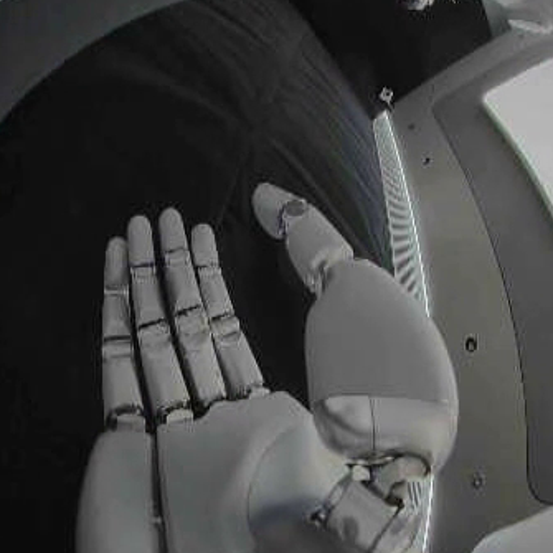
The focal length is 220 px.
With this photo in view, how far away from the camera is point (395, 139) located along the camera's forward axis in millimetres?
2309

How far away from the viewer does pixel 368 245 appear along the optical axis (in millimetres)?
1468

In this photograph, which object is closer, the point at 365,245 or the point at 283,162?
the point at 283,162

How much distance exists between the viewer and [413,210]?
1.818 metres

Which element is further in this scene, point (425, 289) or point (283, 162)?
point (425, 289)

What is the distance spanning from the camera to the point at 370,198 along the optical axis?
171.5 cm

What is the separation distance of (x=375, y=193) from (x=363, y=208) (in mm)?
441

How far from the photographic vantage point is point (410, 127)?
214.9cm

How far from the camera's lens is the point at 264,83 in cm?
100.9

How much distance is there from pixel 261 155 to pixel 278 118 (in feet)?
0.958

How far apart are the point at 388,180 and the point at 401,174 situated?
161 mm

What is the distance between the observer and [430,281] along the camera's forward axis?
4.895 feet

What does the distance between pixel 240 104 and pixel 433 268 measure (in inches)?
64.47

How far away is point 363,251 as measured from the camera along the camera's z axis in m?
1.354

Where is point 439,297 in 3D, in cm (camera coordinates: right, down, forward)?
(120.9, 13.7, 138.2)

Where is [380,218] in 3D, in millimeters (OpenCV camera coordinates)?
(915, -400, 1795)

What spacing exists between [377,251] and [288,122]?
992mm

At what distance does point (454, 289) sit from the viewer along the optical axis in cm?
130.5

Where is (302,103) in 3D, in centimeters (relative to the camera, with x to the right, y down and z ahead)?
(17.5, -88.9, 124.6)

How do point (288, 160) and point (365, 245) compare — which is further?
point (365, 245)

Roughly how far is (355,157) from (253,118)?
1.136 metres
